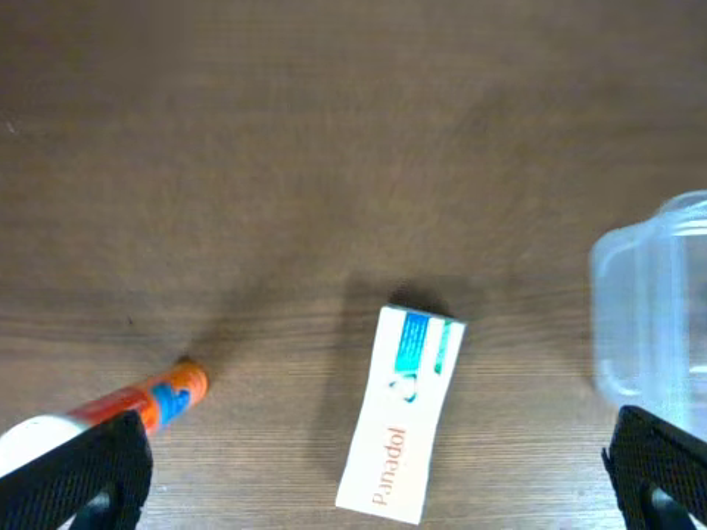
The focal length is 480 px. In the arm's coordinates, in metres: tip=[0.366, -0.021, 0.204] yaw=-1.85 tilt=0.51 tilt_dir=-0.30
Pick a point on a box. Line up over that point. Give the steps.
Box: at (405, 412)
Going straight down, the gripper lands at: (380, 341)
Offset right in the picture ≈ 0.016 m
Offset up in the picture ≈ -0.041 m
Picture right, in the arm's axes = (cos(yaw), sin(yaw)) = (cos(-1.85), sin(-1.85)) = (-0.276, -0.961)
Picture up, in the arm's axes = (-sin(yaw), cos(yaw)) = (0.961, -0.276)
Move = offset right × picture right + offset up × picture up = 0.016 × (-0.276, -0.961) + (-0.041) × (0.961, -0.276) = (-0.044, -0.004) m
Target = tip + move = (0.366, -0.021) + (-0.044, -0.004) = (0.322, -0.025) m
Distance to move = √((-0.044)² + (-0.004)²) = 0.044 m
Lined up already (within 0.02 m)? 0.044 ≥ 0.02, so no
